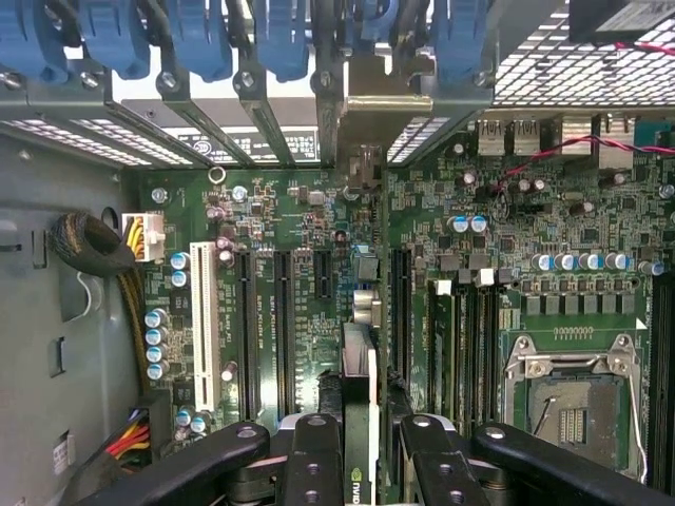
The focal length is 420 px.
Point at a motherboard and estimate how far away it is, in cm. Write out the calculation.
Location: (512, 284)
Edge pixels: (146, 275), (652, 314)
Size in the image = sqrt((652 - 146)**2 + (314 - 275)**2) = 508 px
Physical size ~ 27.4 cm
Depth = focal length * physical size / size in the image = 420 * 27.4 / 508 = 22.7 cm
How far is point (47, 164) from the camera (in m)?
0.155
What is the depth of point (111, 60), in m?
0.097
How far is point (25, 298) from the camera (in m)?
0.144
